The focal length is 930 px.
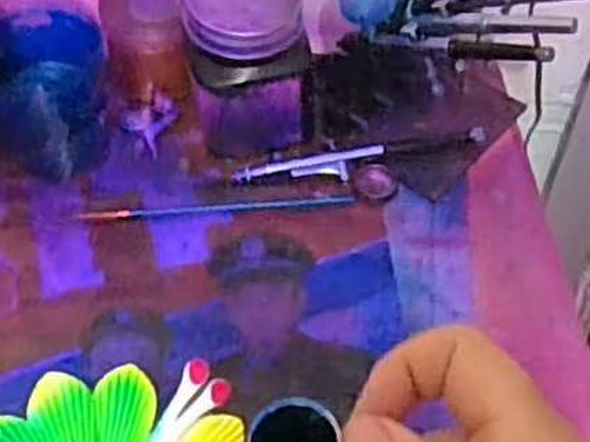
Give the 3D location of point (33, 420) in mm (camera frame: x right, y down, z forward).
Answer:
(-88, 67, 319)

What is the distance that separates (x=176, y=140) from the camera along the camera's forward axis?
1.831 ft

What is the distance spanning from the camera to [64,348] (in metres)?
0.47

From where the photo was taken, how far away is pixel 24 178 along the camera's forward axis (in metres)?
0.54

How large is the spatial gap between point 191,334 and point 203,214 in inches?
3.02

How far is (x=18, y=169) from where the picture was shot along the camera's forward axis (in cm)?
54.2

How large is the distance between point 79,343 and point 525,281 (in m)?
0.24

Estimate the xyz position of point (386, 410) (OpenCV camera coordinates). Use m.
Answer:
(0.025, 0.052, 0.255)

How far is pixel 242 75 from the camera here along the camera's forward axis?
0.52 m

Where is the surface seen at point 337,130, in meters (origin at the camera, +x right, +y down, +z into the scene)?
(0.026, -0.055, 0.561)

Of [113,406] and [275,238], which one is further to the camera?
[275,238]

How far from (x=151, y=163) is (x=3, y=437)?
25.6 cm

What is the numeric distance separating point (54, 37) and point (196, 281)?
160 millimetres

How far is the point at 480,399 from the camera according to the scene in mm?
243

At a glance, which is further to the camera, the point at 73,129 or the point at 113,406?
the point at 73,129

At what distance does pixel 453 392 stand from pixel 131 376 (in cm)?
13.6

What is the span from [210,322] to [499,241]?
16.7 centimetres

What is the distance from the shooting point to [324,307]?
49.0 cm

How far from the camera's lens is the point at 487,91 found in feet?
1.90

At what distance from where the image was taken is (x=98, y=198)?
0.53 meters
